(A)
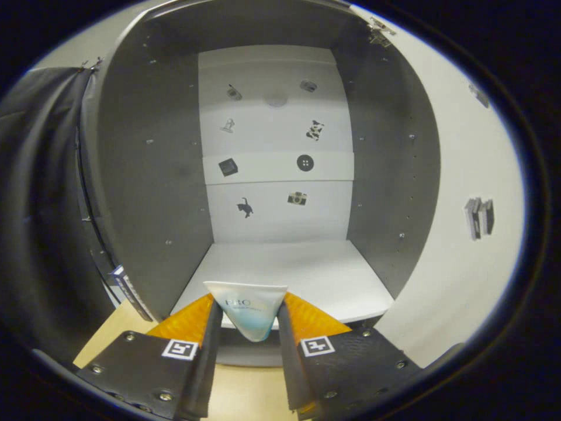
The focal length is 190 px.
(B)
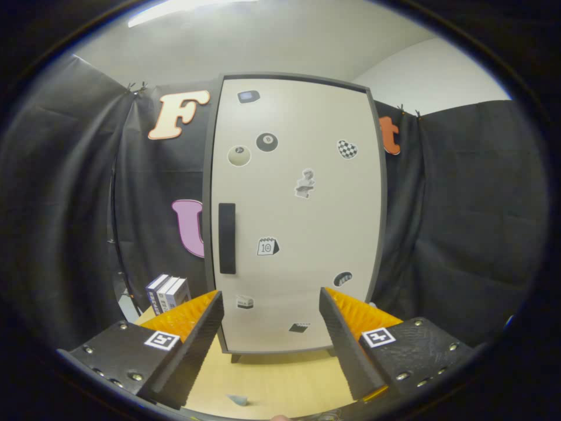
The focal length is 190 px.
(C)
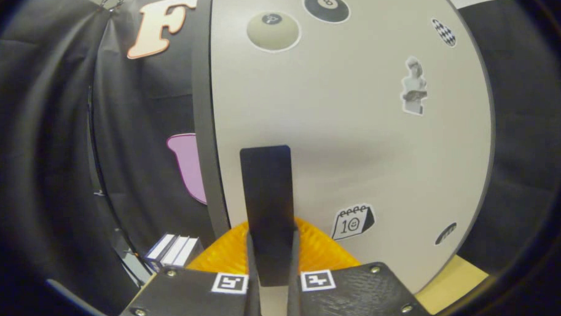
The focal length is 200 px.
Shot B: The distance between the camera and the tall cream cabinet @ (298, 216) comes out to thirty-seven centimetres.
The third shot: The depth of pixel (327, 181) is seventeen centimetres.
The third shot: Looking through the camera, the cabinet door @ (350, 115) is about sixteen centimetres away.
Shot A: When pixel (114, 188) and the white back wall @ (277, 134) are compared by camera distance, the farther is the white back wall @ (277, 134).
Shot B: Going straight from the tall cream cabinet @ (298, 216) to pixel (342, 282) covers twenty centimetres.
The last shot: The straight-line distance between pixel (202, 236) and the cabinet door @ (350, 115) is seventy-one centimetres.
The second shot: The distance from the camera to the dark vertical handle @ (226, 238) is thirty-four centimetres.
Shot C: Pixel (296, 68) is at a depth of fifteen centimetres.
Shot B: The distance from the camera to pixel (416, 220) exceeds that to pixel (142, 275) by thirty-two centimetres.
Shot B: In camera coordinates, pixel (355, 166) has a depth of thirty-seven centimetres.
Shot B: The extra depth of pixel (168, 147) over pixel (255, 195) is thirty-eight centimetres.
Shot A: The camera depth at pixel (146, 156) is twenty centimetres.
